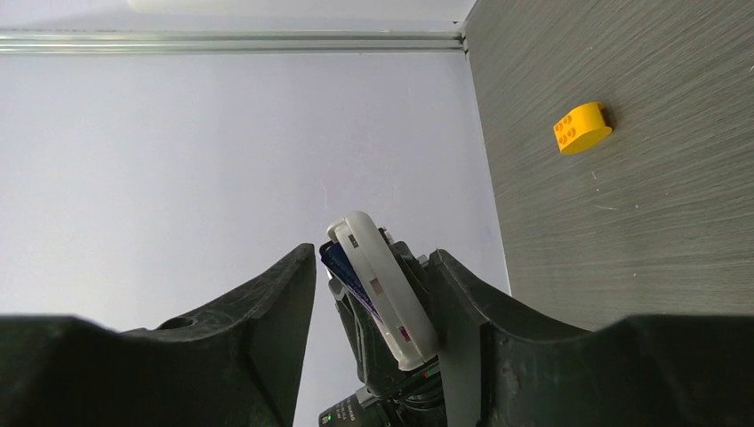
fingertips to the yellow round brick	359mm
